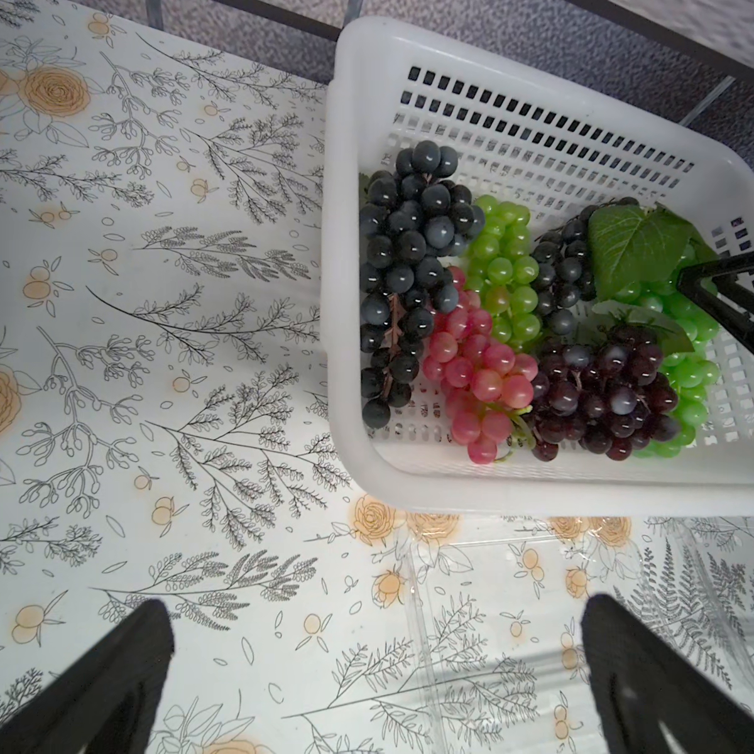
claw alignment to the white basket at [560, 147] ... right by 14.3 cm / up by 8.6 cm
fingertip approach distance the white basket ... 29.7 cm
